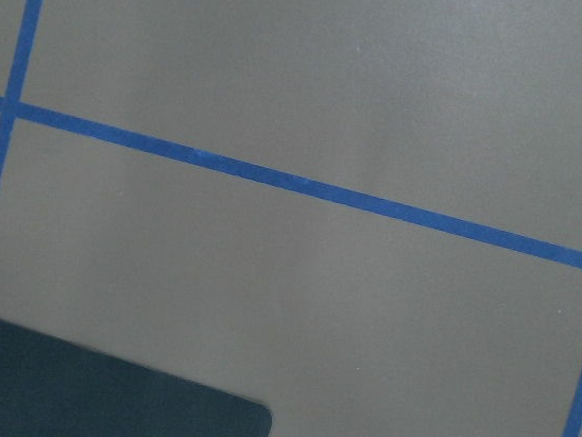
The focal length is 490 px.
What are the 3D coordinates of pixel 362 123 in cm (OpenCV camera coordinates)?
(4.4, -5.8, 30.3)

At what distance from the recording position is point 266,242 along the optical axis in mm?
307

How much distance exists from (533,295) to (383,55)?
0.174 metres

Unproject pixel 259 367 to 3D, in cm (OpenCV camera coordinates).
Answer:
(-2.0, 9.4, 30.8)

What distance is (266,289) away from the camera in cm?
30.8

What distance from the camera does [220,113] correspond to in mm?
308

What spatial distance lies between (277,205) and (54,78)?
16.1 centimetres

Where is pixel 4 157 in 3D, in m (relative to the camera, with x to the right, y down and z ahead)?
(-0.181, -0.038, 0.315)

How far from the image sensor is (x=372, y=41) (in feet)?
0.991

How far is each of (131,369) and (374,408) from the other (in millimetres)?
156

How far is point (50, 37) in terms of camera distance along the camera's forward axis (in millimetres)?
313

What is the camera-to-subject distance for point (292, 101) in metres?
0.305

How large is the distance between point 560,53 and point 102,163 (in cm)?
29.0

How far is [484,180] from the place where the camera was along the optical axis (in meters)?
0.299

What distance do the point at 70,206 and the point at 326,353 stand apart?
186 millimetres

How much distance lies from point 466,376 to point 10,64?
34.8 centimetres

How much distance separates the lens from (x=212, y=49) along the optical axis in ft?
1.008

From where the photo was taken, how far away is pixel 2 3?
0.314 metres
